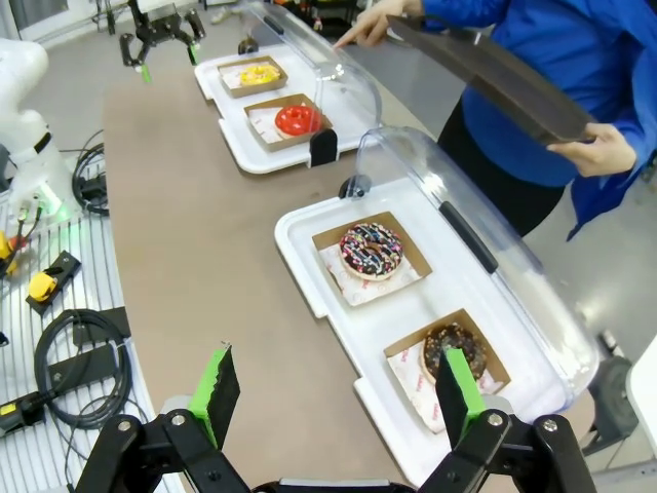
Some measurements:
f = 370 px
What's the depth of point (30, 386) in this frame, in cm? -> 52.0 centimetres.
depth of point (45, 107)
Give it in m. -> 2.081 metres.
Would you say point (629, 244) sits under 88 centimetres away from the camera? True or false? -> False.
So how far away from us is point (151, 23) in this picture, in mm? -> 486 millimetres.
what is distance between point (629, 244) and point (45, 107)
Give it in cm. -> 433.2 centimetres.
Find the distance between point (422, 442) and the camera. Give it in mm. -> 420 millimetres.
